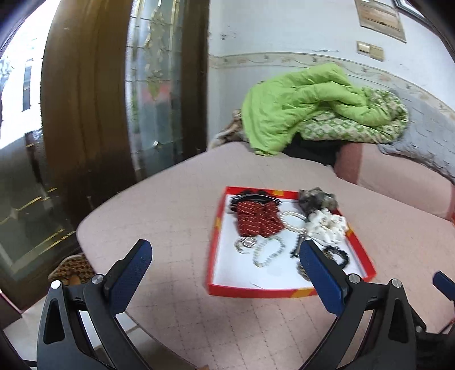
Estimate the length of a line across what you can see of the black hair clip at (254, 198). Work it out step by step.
Real size: about 8.7 cm
Edges: (230, 202), (271, 196)
Apparent size = sqrt((271 - 230)^2 + (202 - 196)^2) = 41 px
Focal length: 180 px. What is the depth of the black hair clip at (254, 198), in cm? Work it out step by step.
Depth = focal length * real size / apparent size = 180 * 8.7 / 41 = 38.2 cm
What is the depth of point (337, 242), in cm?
27.5
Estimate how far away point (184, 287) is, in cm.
21.4
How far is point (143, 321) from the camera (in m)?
0.165
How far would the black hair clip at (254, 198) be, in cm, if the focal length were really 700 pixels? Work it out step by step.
Depth = focal length * real size / apparent size = 700 * 8.7 / 41 = 148.5 cm
